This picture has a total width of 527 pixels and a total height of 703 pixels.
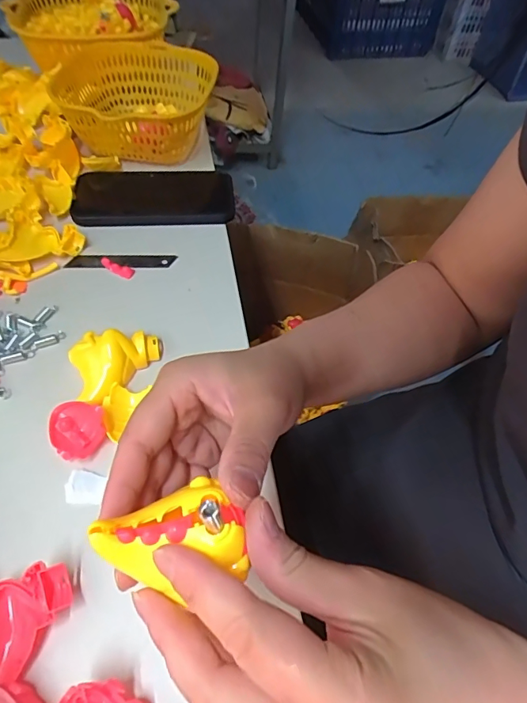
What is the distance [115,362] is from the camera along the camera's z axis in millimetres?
343

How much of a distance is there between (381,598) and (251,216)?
150.8 centimetres

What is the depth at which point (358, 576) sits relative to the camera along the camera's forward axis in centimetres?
17.5

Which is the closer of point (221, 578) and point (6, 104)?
point (221, 578)

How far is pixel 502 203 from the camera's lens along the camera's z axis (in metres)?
0.311

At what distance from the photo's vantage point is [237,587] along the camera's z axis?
157mm

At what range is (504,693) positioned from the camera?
0.160 meters

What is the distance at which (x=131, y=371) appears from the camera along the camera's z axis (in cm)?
35.6

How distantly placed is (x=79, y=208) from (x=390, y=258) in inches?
29.80

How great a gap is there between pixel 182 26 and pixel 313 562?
64.66 inches

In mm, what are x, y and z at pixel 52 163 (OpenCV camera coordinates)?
(-222, -198, 482)

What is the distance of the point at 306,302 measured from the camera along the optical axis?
107.8cm

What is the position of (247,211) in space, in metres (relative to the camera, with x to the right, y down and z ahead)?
(-0.055, -0.476, 1.562)

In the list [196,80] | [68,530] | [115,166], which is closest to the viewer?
[68,530]

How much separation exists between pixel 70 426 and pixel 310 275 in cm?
75.3

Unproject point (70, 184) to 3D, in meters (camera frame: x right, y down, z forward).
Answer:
(-0.208, -0.179, 0.493)

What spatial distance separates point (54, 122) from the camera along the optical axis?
1.663 ft

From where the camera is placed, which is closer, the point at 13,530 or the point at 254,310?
the point at 13,530

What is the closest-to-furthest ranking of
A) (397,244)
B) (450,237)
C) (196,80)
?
(450,237) → (196,80) → (397,244)

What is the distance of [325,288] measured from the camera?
1027 millimetres

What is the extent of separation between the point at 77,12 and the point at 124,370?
55.7 cm

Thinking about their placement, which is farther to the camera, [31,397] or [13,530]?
[31,397]

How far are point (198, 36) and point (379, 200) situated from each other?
0.895 metres
